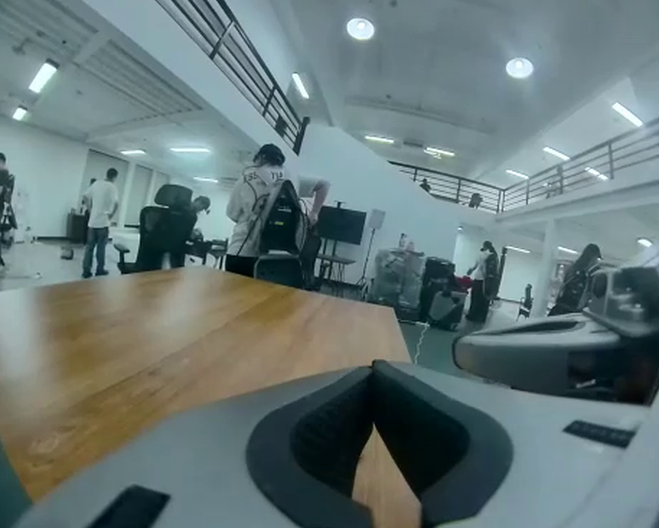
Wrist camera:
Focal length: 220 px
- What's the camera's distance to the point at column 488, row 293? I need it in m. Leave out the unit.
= 3.185
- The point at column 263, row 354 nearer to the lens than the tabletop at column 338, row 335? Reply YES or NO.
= YES
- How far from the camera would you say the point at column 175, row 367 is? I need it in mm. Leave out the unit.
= 312
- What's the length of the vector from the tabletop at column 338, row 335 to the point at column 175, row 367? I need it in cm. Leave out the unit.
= 37.4
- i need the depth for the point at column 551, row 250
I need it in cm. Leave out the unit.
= 263.0
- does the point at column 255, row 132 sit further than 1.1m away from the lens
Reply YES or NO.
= YES
